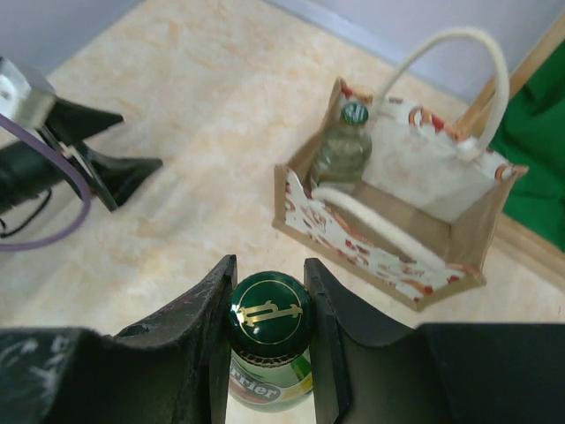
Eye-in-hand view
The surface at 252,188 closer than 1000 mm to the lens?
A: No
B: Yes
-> B
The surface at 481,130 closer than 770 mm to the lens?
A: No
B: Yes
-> B
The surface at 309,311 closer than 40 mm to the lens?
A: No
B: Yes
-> A
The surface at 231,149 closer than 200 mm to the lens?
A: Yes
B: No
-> B
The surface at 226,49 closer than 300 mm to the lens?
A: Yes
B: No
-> B
